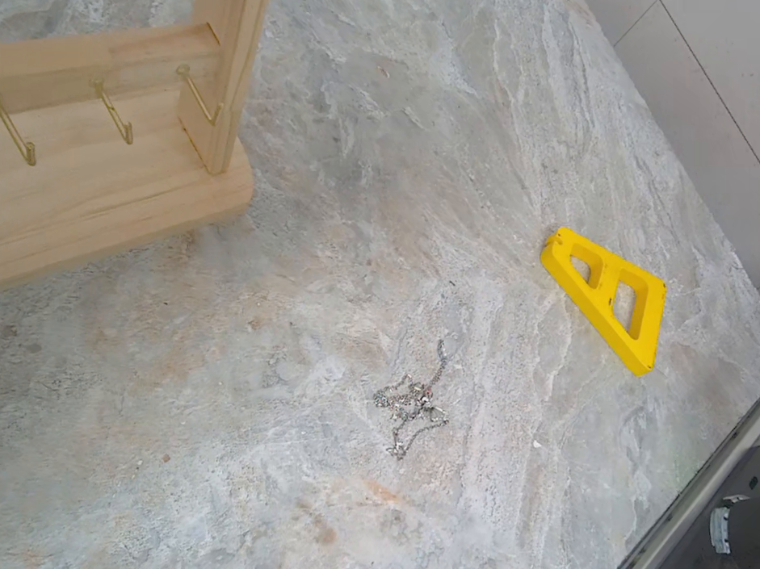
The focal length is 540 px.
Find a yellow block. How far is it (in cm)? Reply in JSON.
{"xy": [615, 299], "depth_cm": 47.4}
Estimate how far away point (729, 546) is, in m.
0.41
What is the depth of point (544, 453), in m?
0.39
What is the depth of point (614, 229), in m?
0.51
